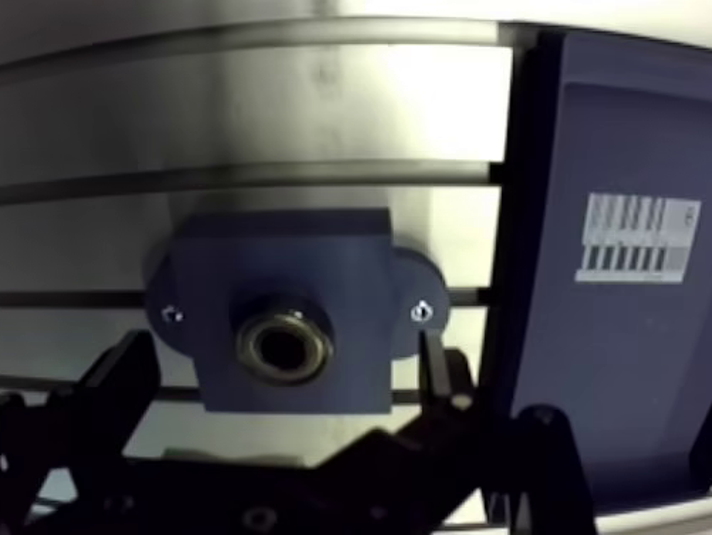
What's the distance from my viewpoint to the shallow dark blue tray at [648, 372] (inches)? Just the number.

9

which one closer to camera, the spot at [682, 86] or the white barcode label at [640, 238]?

spot at [682, 86]

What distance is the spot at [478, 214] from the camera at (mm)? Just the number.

194

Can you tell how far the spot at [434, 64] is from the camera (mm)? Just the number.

170

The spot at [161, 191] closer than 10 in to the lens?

Yes.

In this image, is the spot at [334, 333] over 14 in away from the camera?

No.

